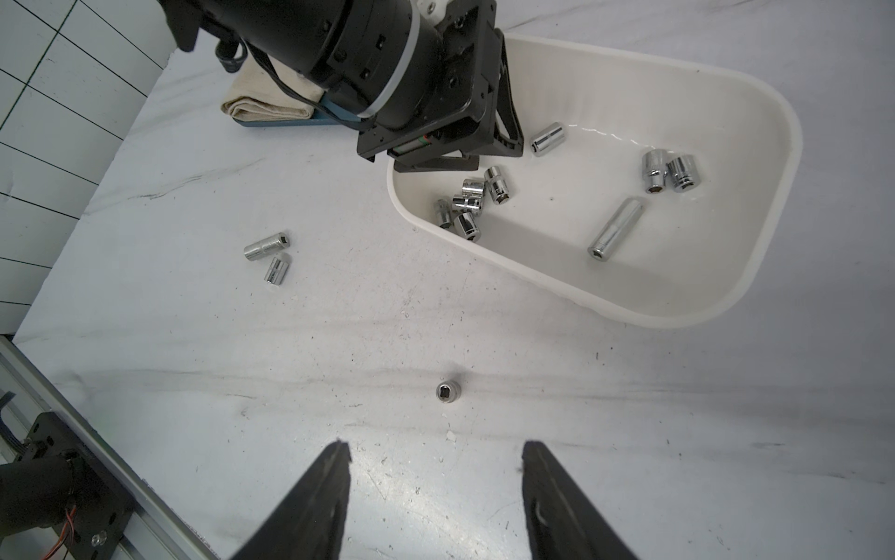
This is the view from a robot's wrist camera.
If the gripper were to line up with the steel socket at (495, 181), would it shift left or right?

right

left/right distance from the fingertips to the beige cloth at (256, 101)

left by 22.4cm

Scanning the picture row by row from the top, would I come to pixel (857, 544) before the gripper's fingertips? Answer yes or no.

no

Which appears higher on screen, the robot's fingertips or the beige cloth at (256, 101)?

the beige cloth at (256, 101)

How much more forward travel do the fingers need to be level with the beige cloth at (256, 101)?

37.0cm

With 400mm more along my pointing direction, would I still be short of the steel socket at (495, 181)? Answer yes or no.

no

